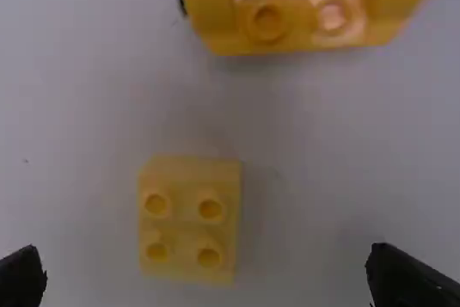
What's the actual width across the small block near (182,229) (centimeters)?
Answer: 3.1 cm
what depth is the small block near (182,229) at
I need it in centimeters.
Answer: 10.4 cm
